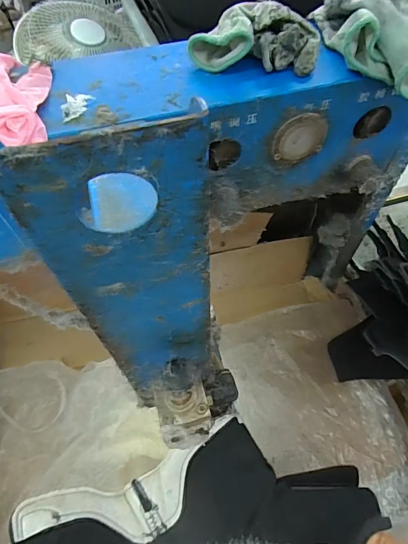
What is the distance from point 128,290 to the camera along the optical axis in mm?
153

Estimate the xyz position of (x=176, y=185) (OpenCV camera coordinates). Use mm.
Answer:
(-8, -26, 111)

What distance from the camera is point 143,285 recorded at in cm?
15.2

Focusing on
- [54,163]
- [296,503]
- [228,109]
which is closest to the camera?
[54,163]

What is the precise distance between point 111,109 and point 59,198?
0.24 metres

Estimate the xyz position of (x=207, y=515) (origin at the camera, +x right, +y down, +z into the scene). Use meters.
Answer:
(0.004, 0.247, 0.371)

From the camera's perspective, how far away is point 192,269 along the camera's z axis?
6.02 inches

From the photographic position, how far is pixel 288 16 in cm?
31.9

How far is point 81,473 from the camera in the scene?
1.873ft

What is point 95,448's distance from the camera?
1.883 ft

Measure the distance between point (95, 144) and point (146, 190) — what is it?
0.02m

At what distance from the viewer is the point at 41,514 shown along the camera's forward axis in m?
0.34

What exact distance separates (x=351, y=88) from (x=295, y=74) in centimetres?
5.3

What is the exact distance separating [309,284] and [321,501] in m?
0.45

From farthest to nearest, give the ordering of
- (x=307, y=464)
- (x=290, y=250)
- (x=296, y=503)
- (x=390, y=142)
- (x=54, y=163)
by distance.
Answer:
(x=290, y=250), (x=307, y=464), (x=390, y=142), (x=296, y=503), (x=54, y=163)

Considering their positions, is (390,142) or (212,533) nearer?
(212,533)

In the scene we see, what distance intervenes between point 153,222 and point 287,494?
35.7 cm

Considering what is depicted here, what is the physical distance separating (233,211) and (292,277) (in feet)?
1.19

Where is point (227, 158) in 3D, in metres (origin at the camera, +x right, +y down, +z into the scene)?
(0.024, -0.115, 0.372)

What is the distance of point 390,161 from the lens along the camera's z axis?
43.9 centimetres

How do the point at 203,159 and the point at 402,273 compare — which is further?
the point at 402,273

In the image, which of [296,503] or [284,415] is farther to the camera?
[284,415]

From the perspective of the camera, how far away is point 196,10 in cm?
47.8
